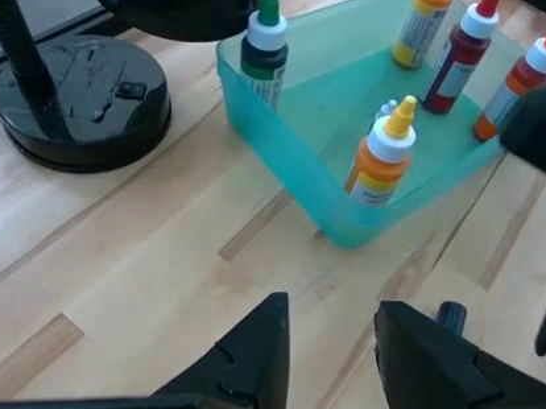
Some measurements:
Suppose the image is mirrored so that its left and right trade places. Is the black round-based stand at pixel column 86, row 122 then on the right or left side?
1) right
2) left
1
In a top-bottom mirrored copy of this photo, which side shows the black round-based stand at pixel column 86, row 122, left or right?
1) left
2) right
1
